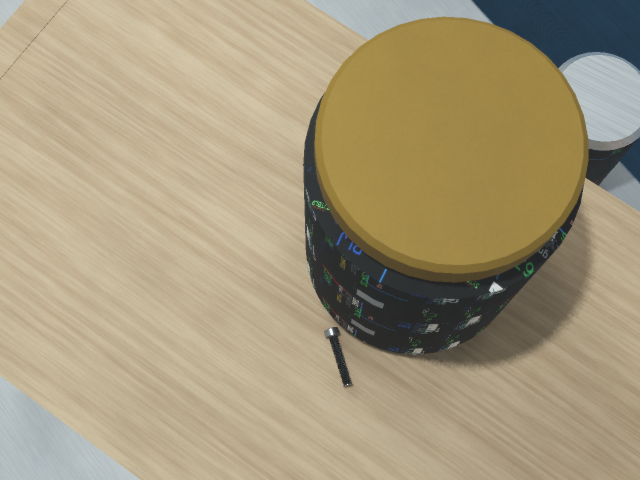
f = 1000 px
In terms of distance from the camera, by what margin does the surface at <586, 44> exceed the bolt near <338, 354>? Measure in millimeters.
940 millimeters
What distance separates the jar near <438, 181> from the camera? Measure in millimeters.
293 millimeters
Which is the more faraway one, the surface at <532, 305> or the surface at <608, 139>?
the surface at <608, 139>
